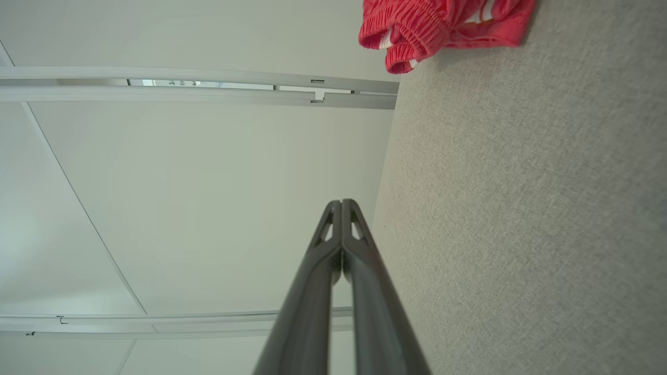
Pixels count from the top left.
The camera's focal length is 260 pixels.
Question: Of the two, point (543, 138) and point (295, 251), which one is farther back?
Answer: point (295, 251)

Question: Of point (77, 183) and point (452, 227), is the latter farther from the camera? Return a boolean.
Answer: false

Question: Need depth of point (465, 20) from the camera. (in cm) Number only.
Answer: 17.2

